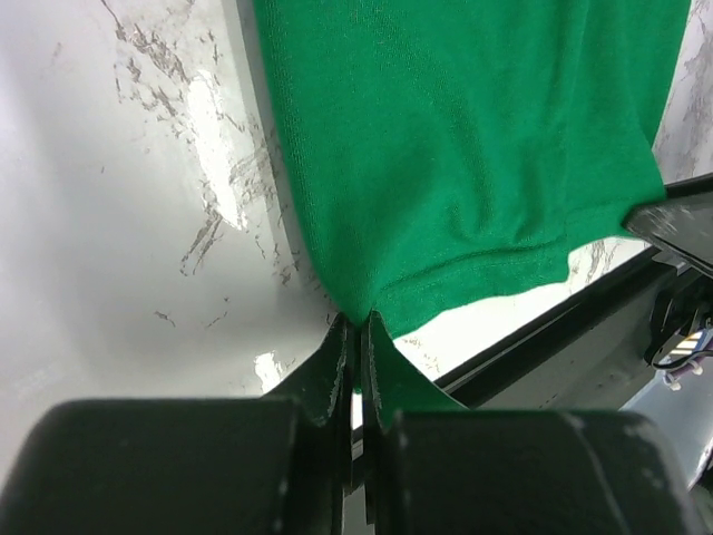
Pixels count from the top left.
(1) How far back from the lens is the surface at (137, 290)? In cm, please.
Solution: 10.8 cm
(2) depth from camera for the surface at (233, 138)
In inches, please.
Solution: 4.3 in
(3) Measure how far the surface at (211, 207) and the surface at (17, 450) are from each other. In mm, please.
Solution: 75 mm
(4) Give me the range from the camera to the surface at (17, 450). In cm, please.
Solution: 10.5 cm
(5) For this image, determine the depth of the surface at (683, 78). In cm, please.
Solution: 23.4 cm
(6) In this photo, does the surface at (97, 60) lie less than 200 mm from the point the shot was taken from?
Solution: yes
